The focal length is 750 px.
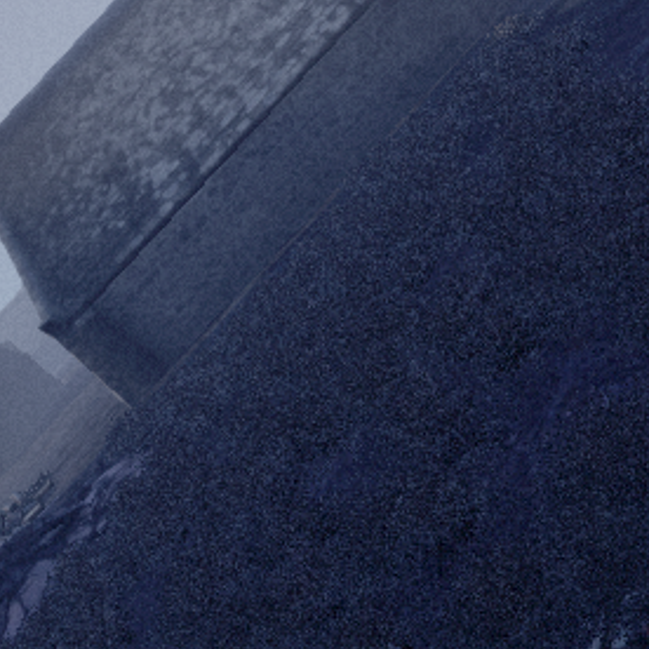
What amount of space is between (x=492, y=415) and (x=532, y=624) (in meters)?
1.89

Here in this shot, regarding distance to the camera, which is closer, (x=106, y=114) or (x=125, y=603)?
(x=125, y=603)

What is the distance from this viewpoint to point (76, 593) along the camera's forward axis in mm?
10773

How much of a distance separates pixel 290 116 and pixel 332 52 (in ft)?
6.67

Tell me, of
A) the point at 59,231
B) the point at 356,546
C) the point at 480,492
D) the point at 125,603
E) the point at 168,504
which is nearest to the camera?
the point at 480,492

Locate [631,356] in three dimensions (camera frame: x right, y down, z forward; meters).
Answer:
(2.03, 0.17, 5.37)

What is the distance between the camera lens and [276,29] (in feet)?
66.3

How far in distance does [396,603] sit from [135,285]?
16083 mm

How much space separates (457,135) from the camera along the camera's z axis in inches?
512

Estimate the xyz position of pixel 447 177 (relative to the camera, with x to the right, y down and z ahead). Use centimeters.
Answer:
(172, -217, 1087)

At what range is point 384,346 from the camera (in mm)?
7626

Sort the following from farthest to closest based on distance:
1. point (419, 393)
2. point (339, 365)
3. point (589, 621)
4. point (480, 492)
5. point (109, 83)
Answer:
point (109, 83)
point (339, 365)
point (419, 393)
point (480, 492)
point (589, 621)

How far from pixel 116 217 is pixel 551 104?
1372cm

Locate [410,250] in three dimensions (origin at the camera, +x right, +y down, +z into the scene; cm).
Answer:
(111, -106, 1033)

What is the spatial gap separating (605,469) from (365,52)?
17462 mm

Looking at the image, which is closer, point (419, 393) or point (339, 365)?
point (419, 393)

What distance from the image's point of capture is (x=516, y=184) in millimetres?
8294

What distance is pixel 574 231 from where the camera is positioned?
645cm

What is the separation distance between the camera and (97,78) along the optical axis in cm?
2286

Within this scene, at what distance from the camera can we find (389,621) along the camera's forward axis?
5094mm

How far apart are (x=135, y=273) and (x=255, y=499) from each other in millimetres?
13105

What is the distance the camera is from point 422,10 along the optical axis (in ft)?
64.4
